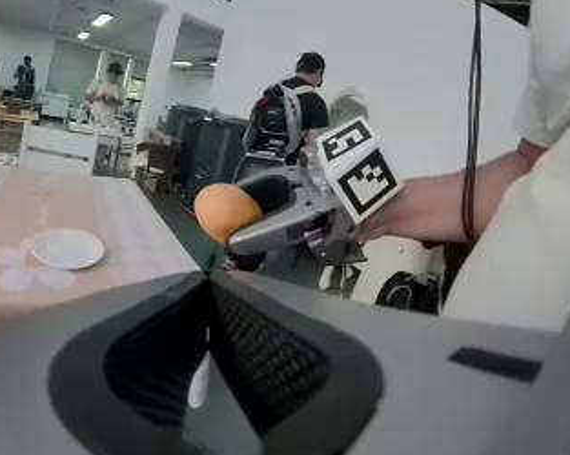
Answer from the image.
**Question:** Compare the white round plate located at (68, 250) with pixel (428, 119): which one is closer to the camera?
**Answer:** The white round plate located at (68, 250)

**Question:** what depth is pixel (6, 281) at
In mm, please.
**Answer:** About 330 mm

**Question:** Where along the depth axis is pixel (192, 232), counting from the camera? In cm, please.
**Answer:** About 240.6 cm

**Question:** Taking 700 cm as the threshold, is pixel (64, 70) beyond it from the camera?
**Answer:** Nope

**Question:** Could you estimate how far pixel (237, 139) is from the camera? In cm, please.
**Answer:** About 238.5 cm

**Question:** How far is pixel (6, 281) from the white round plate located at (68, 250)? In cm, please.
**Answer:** About 15.4 cm

